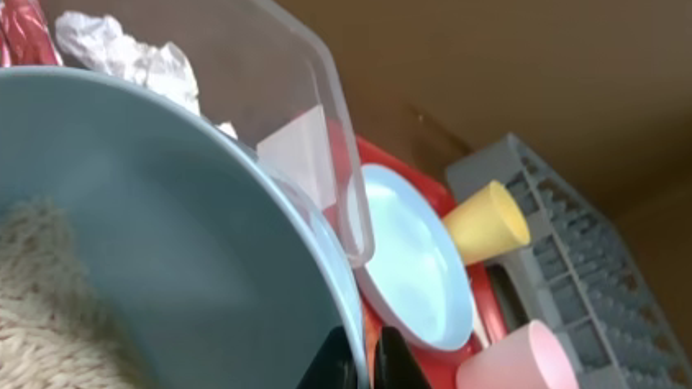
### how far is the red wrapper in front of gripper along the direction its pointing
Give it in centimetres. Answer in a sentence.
Depth-wise, along the approach, the red wrapper lies in front of the fingers by 19.1 cm.

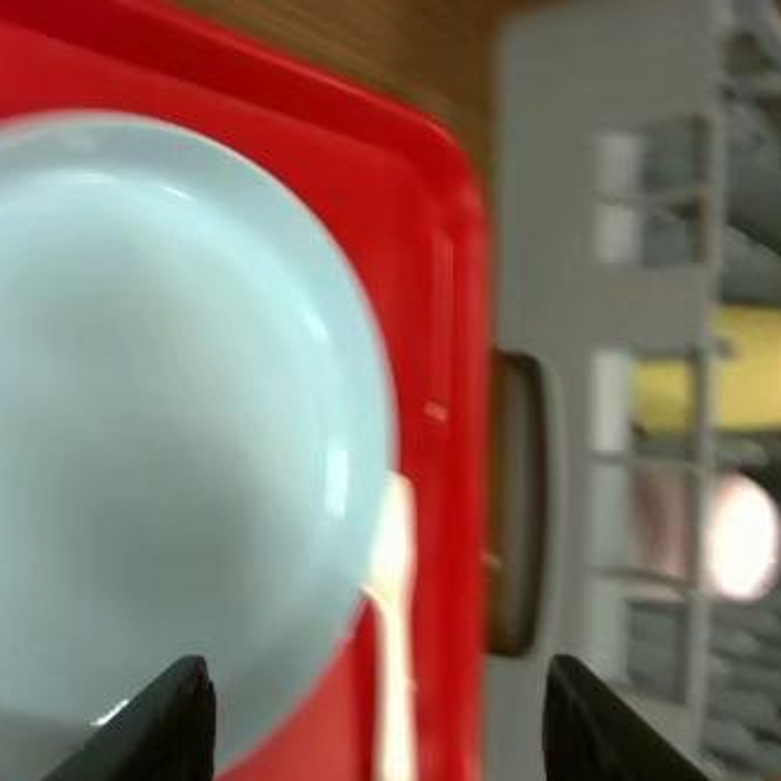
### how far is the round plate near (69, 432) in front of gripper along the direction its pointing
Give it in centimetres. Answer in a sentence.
Depth-wise, along the approach, the round plate lies in front of the fingers by 11.2 cm.

